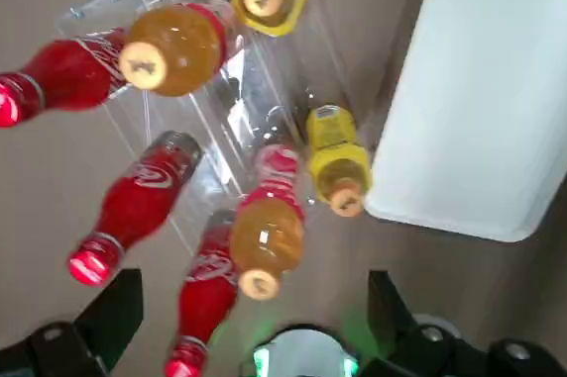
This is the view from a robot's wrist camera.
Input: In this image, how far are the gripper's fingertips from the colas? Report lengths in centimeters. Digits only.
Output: 16.4
